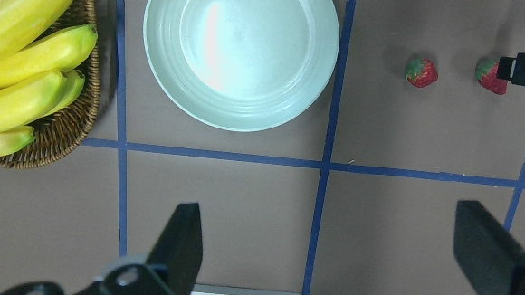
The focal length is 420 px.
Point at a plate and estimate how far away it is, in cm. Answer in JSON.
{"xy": [242, 32], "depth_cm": 44.3}
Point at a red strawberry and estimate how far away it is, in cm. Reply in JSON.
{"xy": [421, 72], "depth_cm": 43.8}
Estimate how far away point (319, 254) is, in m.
0.54
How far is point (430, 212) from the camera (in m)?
0.52
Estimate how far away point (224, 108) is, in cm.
46.1
